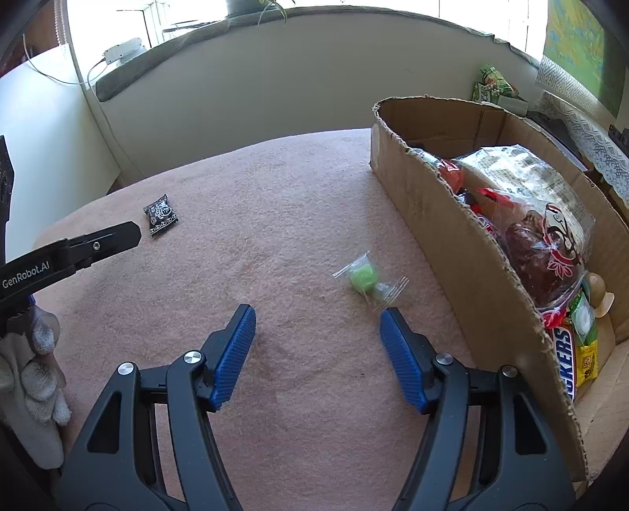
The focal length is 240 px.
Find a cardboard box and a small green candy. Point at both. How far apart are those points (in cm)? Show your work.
Cardboard box: at (499, 318), depth ≈ 6.9 cm
Small green candy: at (363, 277), depth ≈ 12.3 cm
Offset in the image plane ≈ 4.5 cm
Depth offset = 12.3 - 6.9 = 5.4 cm
Straight-line distance = sqrt(offset in the image plane^2 + depth offset^2) = sqrt(4.5^2 + 5.4^2) = 7.0 cm
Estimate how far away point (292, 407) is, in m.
0.096
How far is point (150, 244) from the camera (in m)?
0.171
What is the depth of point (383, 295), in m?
0.126
